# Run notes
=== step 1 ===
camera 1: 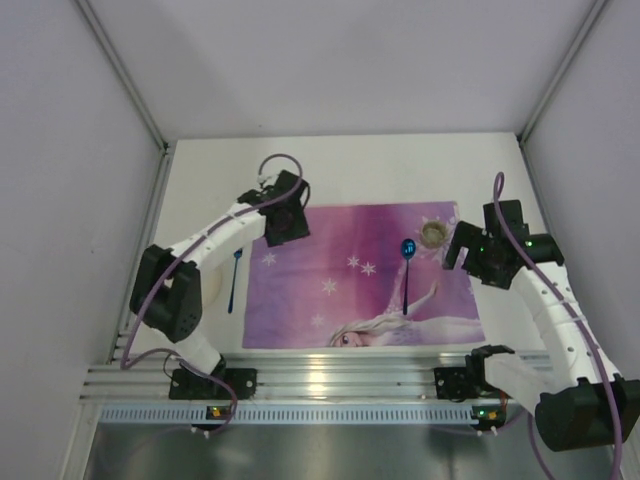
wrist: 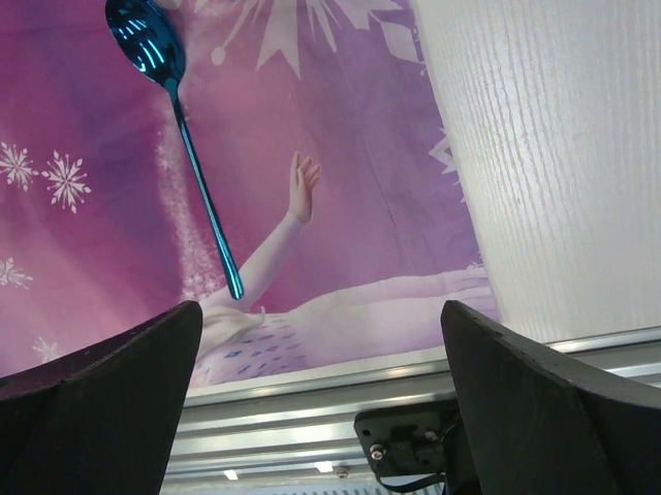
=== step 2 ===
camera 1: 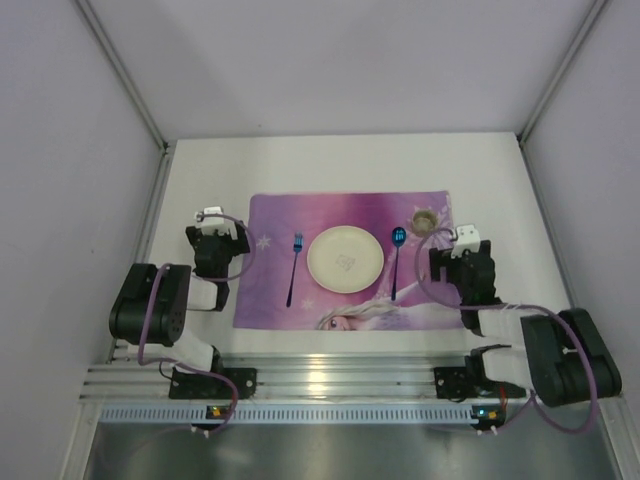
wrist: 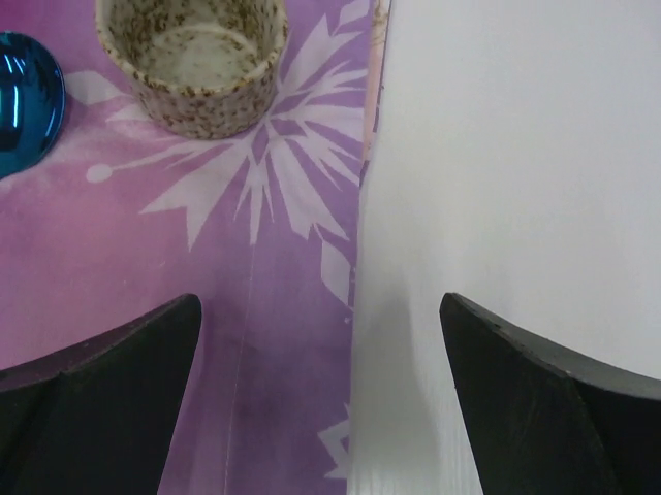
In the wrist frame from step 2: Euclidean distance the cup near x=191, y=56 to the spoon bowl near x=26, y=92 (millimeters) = 69
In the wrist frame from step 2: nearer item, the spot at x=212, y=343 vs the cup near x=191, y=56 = spot at x=212, y=343
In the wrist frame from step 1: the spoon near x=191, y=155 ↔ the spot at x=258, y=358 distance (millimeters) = 169
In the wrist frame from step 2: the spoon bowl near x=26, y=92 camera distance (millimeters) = 153
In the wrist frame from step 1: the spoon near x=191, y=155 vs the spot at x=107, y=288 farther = spot at x=107, y=288
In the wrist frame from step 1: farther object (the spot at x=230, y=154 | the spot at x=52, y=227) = spot at x=52, y=227
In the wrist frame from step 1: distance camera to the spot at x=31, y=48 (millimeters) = 260
